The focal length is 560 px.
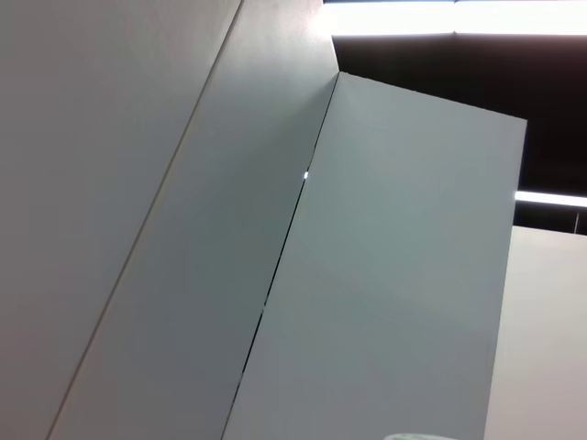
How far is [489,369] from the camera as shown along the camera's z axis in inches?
35.75

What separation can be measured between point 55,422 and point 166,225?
23.1cm

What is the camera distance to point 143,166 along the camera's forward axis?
58.8 cm

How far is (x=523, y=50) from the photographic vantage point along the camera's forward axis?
278.2 cm

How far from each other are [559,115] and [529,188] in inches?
28.67

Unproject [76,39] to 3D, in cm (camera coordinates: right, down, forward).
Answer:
(-17.7, -15.3, 47.5)

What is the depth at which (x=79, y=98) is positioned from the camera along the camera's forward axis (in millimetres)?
488

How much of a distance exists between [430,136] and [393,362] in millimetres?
445

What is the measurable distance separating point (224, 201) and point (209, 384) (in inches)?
10.66

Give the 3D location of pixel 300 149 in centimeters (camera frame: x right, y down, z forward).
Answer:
(2.4, -13.2, 102.6)

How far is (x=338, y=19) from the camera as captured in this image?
2.541m

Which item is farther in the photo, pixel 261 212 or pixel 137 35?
pixel 261 212

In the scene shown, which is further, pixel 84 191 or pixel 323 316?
pixel 323 316

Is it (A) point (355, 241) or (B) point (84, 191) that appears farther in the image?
(A) point (355, 241)

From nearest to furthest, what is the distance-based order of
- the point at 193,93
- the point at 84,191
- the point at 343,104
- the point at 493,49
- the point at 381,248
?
1. the point at 84,191
2. the point at 193,93
3. the point at 381,248
4. the point at 343,104
5. the point at 493,49

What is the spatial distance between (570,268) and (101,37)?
7.894 ft

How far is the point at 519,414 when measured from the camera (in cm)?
222.2

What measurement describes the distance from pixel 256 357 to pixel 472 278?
15.54 inches

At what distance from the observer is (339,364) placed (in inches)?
36.51

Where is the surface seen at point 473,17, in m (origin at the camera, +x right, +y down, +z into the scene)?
(0.763, -0.836, 2.309)

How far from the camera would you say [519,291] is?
7.923 feet

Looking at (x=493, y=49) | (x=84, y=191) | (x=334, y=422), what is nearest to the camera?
(x=84, y=191)

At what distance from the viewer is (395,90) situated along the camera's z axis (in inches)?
44.97
